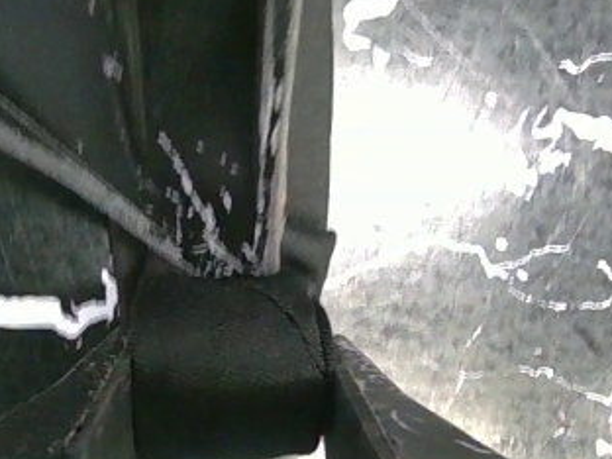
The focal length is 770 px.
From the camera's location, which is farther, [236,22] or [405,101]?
[405,101]

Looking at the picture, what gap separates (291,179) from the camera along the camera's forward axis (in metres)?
0.156

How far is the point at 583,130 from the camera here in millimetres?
177

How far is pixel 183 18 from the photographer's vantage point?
0.103m

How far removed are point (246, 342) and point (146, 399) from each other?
0.019 meters

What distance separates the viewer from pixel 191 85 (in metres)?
0.111

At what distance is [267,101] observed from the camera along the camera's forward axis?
0.112 metres

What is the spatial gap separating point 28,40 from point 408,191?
0.088m

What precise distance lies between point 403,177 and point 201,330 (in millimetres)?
60

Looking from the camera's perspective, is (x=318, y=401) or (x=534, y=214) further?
(x=534, y=214)

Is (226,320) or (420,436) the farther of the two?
(226,320)

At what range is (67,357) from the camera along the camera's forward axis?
15.0 cm

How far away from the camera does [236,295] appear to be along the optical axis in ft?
0.440

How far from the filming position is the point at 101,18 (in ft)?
0.338

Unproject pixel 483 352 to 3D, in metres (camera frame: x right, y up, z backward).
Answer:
(0.039, -0.028, -0.174)

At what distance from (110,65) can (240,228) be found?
1.49 inches

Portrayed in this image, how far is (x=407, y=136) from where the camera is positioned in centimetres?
16.6

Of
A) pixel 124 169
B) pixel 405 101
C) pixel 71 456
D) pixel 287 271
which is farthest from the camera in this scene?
pixel 405 101

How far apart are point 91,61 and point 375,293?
0.272 feet

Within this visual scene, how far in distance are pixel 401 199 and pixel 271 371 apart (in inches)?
2.18

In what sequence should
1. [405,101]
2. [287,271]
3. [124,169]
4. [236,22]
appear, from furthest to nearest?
[405,101] → [287,271] → [124,169] → [236,22]

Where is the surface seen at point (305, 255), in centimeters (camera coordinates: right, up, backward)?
(0.0, -0.5, -15.7)

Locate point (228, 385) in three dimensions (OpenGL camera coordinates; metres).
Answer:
(-0.013, -0.026, -0.127)
